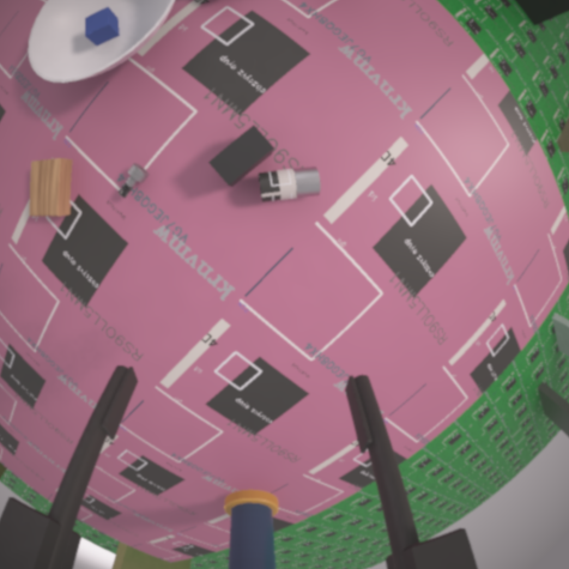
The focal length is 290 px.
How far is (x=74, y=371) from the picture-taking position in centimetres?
28.6

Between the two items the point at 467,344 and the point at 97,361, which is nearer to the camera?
the point at 97,361

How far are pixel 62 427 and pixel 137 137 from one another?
0.430 m

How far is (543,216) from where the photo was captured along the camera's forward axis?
0.929ft

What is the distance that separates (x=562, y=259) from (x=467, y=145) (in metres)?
0.278

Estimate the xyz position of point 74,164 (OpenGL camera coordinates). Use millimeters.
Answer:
(-212, 120, -217)

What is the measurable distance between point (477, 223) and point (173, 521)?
713 mm

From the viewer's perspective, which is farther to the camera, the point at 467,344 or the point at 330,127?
the point at 467,344

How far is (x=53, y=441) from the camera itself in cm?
32.4

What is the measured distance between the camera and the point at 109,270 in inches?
10.01

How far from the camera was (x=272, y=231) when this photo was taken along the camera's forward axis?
26.0 cm

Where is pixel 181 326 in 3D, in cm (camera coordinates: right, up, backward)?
(-10.5, -4.4, -27.9)

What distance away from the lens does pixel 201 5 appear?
180mm

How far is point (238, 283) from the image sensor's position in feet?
0.890

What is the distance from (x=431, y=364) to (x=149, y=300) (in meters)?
0.343

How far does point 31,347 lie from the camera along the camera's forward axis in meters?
0.271

